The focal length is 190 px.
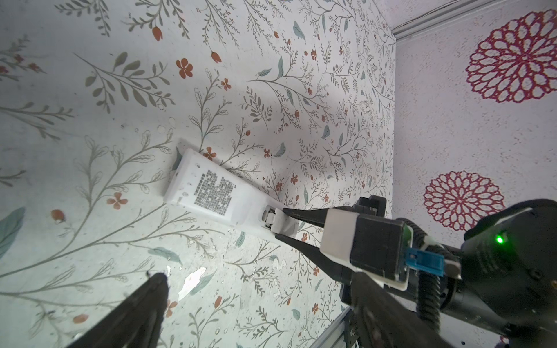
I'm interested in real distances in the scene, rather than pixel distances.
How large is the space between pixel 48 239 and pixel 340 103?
43.8 cm

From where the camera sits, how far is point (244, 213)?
0.212m

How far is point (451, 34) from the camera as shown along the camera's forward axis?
23.18 inches

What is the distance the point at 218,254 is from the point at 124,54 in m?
0.192

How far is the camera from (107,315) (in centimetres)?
6.2

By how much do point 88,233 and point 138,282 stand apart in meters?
0.054

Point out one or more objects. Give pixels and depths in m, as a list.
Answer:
- battery cover (285, 222): 0.244 m
- remote control (216, 193): 0.189 m

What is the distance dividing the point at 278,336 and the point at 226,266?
6.06 inches

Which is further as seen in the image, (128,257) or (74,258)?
(128,257)

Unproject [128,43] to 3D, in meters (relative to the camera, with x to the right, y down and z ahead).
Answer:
(-0.106, -0.096, 0.155)

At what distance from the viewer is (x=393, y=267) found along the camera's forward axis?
102 mm

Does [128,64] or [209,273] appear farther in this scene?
[209,273]

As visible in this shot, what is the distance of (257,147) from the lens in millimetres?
248

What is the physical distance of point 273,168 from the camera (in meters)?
0.268

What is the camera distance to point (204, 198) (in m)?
0.182

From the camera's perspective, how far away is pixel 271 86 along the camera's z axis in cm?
26.3

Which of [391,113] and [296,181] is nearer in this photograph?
[296,181]

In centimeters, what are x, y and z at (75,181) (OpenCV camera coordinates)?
(-13.0, 0.6, 13.6)
